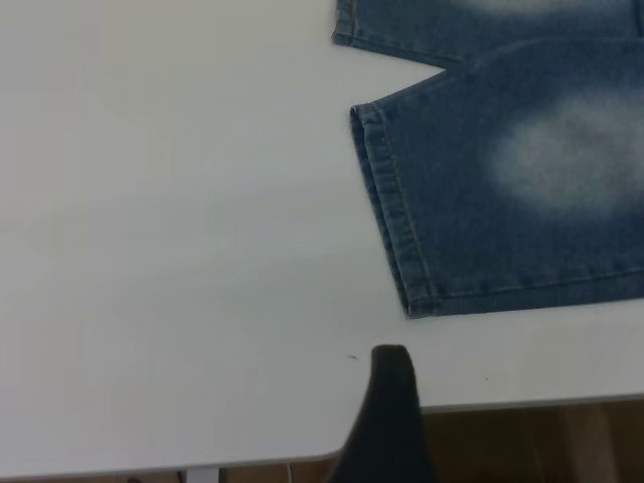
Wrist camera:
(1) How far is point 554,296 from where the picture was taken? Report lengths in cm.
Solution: 39.5 cm.
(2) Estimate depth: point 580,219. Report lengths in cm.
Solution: 41.0 cm.
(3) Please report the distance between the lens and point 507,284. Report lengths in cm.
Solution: 39.7 cm.
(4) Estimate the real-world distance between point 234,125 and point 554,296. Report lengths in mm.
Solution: 245 mm.
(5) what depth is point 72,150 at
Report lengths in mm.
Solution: 433 mm.
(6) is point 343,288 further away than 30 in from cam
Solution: No.
